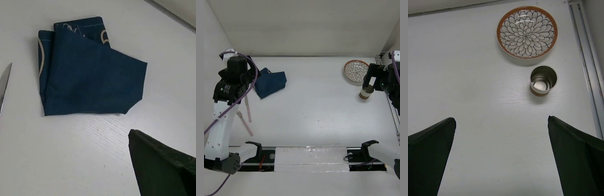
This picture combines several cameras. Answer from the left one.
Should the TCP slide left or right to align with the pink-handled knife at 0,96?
Confirmed: left.
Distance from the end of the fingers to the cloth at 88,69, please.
Estimated at 35.0 centimetres.
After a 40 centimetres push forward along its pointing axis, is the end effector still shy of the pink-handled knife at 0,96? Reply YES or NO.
NO
